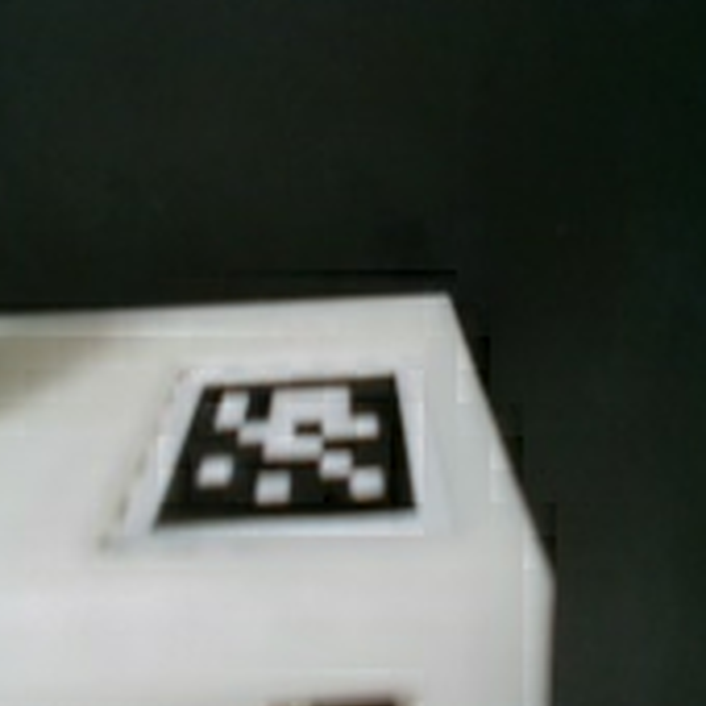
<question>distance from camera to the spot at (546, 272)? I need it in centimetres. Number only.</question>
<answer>10.1</answer>
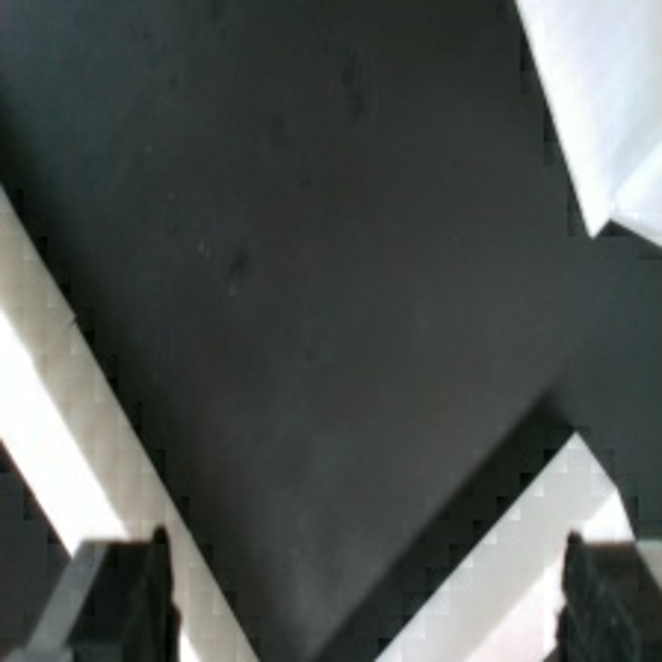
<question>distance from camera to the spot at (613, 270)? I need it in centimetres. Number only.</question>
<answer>19.6</answer>
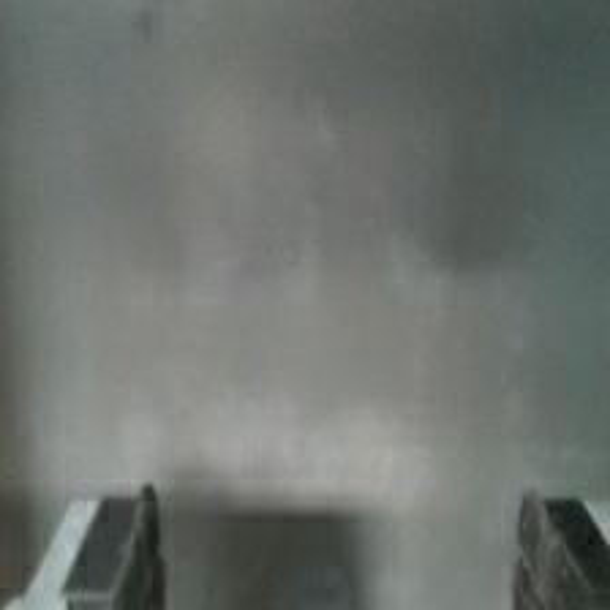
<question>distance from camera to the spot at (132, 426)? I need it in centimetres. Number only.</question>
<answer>11.8</answer>
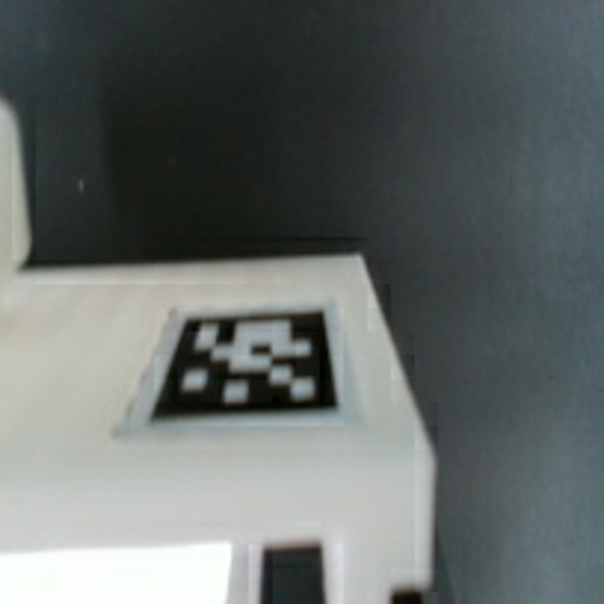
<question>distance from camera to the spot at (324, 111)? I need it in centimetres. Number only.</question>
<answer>8.0</answer>
